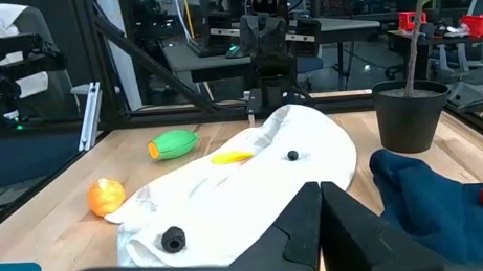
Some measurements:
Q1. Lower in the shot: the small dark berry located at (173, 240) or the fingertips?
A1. The small dark berry located at (173, 240) is lower in the shot.

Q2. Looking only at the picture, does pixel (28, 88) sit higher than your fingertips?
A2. Yes.

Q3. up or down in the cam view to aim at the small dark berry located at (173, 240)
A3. The gripper should go down.

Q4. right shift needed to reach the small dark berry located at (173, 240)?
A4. no

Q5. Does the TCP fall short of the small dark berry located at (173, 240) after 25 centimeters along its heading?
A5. no

